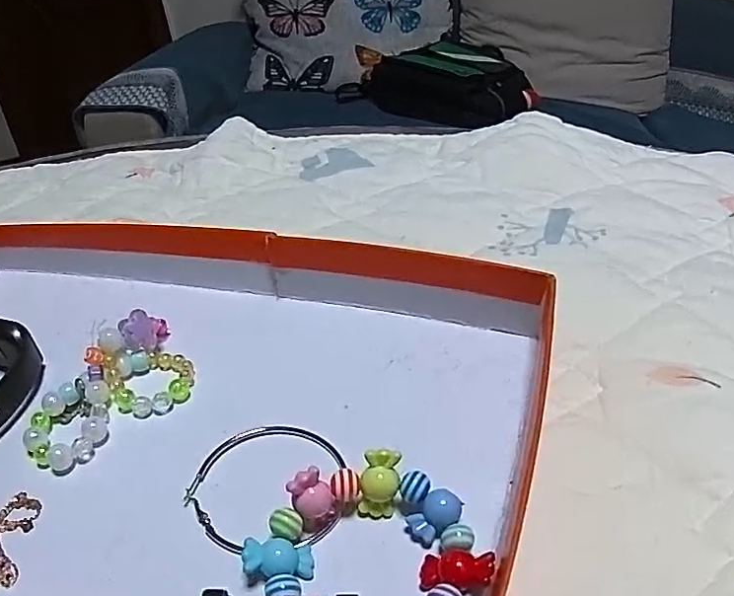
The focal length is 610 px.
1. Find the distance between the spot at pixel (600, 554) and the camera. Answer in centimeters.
15.6cm
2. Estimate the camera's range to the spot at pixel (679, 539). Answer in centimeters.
15.6cm
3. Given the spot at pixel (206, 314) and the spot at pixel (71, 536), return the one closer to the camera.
the spot at pixel (71, 536)
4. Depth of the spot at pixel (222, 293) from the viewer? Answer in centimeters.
26.8cm
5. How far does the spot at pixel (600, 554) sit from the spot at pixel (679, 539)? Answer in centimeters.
2.7cm
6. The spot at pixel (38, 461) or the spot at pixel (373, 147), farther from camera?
the spot at pixel (373, 147)
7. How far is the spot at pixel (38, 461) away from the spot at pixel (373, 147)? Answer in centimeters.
28.1cm
